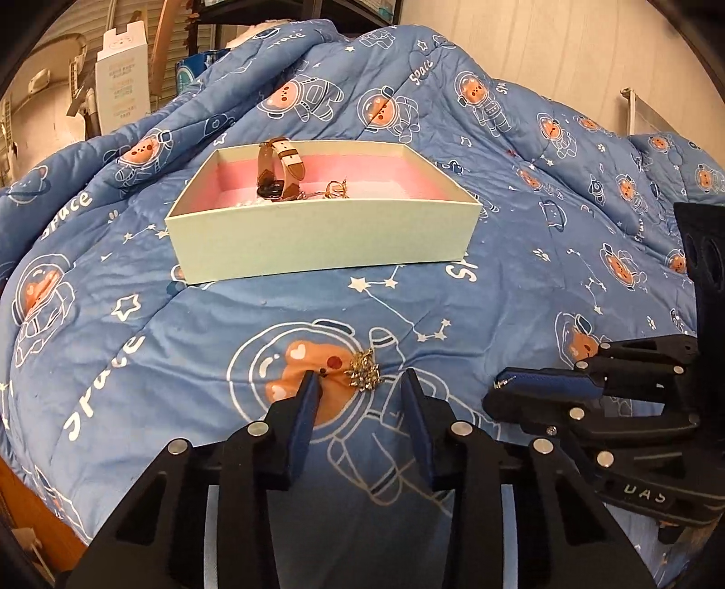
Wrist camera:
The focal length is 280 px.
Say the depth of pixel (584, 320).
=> The camera is 18.4 cm from pixel (584, 320).
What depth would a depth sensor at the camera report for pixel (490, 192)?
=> 31.8 cm, roughly.
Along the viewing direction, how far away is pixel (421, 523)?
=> Looks like 7.9 cm.
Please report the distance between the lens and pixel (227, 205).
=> I'd estimate 22.5 cm.
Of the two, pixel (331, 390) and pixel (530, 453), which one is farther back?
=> Looks like pixel (331, 390).
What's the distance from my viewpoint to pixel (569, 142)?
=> Around 37.2 cm.
